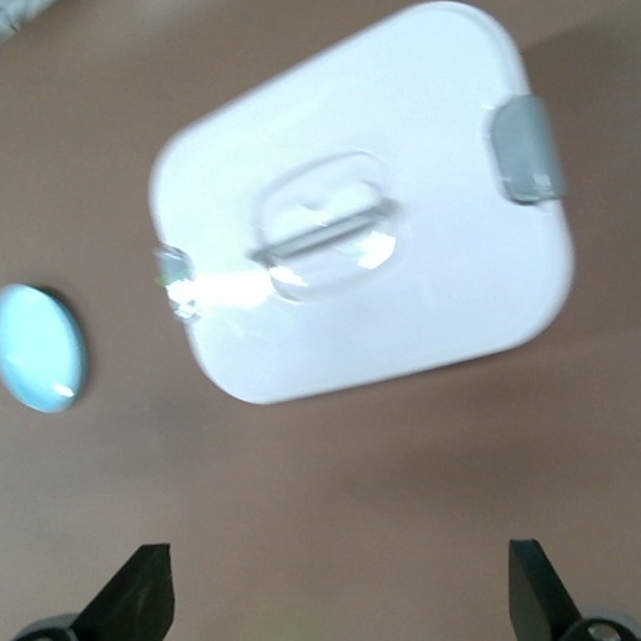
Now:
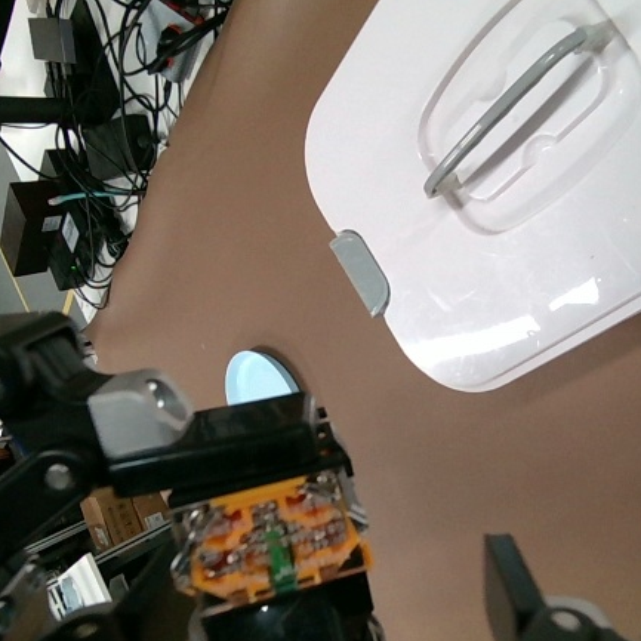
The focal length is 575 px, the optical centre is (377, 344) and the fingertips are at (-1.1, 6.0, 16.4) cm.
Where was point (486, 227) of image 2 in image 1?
[286, 291]
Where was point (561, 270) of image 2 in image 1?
[329, 340]
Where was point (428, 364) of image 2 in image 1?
[217, 373]
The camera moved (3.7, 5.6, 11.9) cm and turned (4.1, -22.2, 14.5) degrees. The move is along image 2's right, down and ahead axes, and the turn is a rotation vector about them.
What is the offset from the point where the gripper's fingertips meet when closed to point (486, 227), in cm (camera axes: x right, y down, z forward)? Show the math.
Match in image 1: (286, 291)
Lens distortion: small
With the camera's turn undone = (286, 291) rotated by (-4.1, 22.2, -14.5) degrees = (504, 328)
Shift in y = 328 - 227 = 101 px
Pixels from centre = 328 - 344 = -16 px
Depth = (focal length × move down - pixels from centre × move ahead) / shift = (575 × 5.6 - (-16) × 11.9) / 101 = (3220 - (-190.4)) / 101 = 3410.4 / 101 = 33.8 cm
Right of the camera = (x - centre x) × depth / focal length = (486 - 377) × 33.8 / 575 = 6.4 cm
Down from the camera = (y - centre y) × depth / focal length = (227 - 344) × 33.8 / 575 = -6.9 cm
From the fingertips = (right, down, depth) - fingertips = (6.4, -6.9, 33.8) - (-1.1, 6.0, 16.4) = (7.5, -12.9, 17.4) cm
Between the fingers? no
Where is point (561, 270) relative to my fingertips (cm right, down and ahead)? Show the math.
Match in image 1: (329, 340)
Lens distortion: small
With the camera's turn undone = (329, 340) rotated by (-4.1, 22.2, -14.5) degrees = (561, 365)
Shift in y = 365 - 270 = 95 px
Pixels from centre = 365 - 344 = 21 px
Depth = (focal length × move down - pixels from centre × move ahead) / shift = (575 × 5.6 - 21 × 11.9) / 95 = (3220 - 249.9) / 95 = 2970.1 / 95 = 31.3 cm
Right of the camera = (x - centre x) × depth / focal length = (561 - 377) × 31.3 / 575 = 10.0 cm
Down from the camera = (y - centre y) × depth / focal length = (270 - 344) × 31.3 / 575 = -4.0 cm
From the fingertips = (right, down, depth) - fingertips = (10.0, -4.0, 31.3) - (-1.1, 6.0, 16.4) = (11.1, -10.0, 14.9) cm
Between the fingers? no
